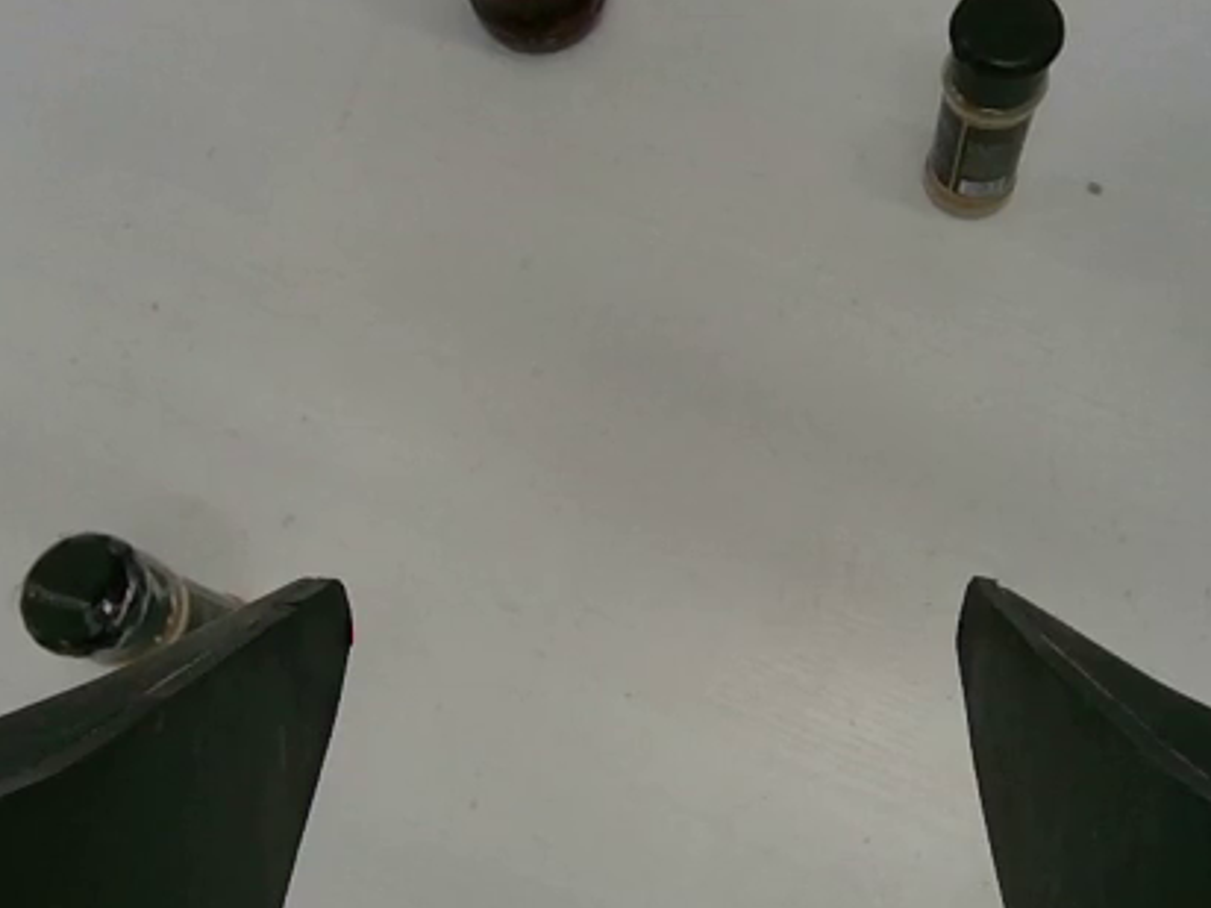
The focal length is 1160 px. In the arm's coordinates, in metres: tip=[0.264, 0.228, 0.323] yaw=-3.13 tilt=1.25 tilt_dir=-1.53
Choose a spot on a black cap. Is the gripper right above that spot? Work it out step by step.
Black cap: pixel (1006, 24)
Where the gripper would land: (753, 810)
Error right in the picture ≈ 0.098 m
Error up in the picture ≈ 0.261 m
Picture right, in the arm's axes = (cos(yaw), sin(yaw)) = (cos(-3.13), sin(-3.13)) = (-1.000, -0.012)
Picture up, in the arm's axes = (-sin(yaw), cos(yaw)) = (0.012, -1.000)
Move = error right × picture right + error up × picture up = 0.098 × (-1.000, -0.012) + 0.261 × (0.012, -1.000) = (-0.095, -0.262) m
Target = tip + move = (0.264, 0.228) + (-0.095, -0.262) = (0.169, -0.034) m
Distance to move = √((-0.095)² + (-0.262)²) = 0.279 m
Lined up (within 0.02 m)? 0.279 ≥ 0.02, so no
